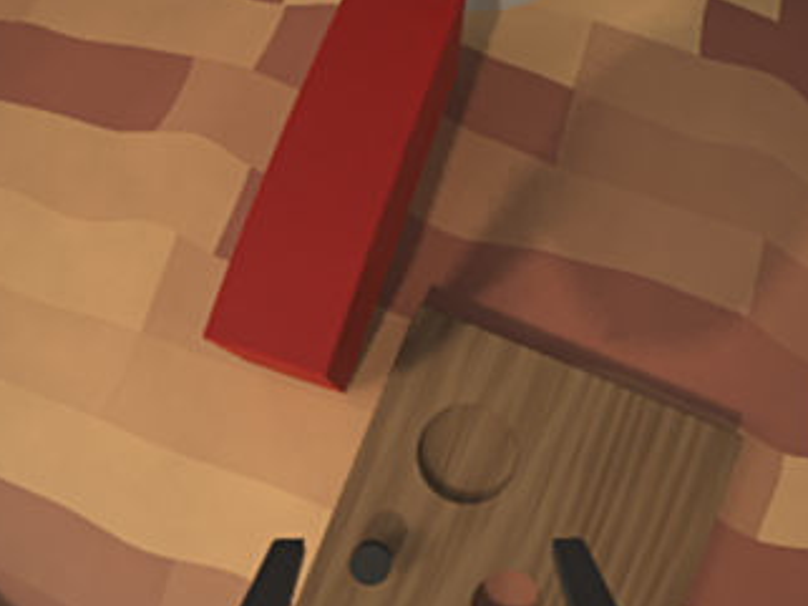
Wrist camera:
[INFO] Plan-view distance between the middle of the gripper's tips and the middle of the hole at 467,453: 2.4 cm
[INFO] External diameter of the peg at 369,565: 1.2 cm
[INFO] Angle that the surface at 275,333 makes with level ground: 0 degrees
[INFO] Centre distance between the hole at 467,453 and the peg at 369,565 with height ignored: 4.3 cm
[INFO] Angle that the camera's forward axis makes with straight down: 12 degrees
